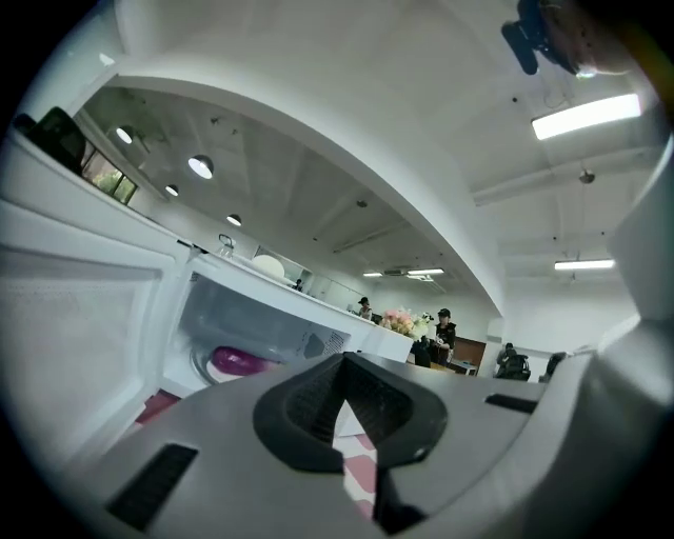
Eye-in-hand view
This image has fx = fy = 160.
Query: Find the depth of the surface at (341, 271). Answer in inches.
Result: 211.7 in
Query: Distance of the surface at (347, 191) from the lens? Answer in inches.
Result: 109.3 in
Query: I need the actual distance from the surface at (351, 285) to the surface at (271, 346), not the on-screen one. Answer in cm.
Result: 503.2 cm
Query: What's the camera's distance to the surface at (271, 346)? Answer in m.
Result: 0.453 m
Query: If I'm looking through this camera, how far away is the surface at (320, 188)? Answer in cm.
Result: 298.2 cm
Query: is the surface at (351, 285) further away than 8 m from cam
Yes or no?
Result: no
